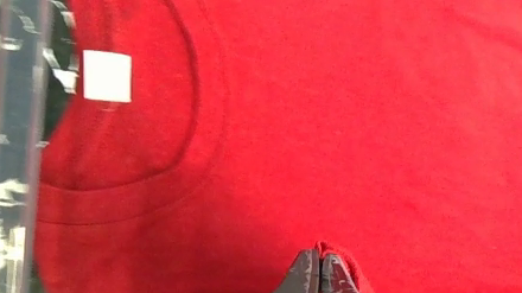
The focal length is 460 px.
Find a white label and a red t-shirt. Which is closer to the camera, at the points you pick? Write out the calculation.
White label: pixel (106, 70), depth ≈ 26.0 cm
Red t-shirt: pixel (406, 94), depth ≈ 38.2 cm
Comparison: 26.0 < 38.2
Answer: white label
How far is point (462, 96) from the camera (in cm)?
41.9
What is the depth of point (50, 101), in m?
0.246
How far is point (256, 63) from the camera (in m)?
0.311
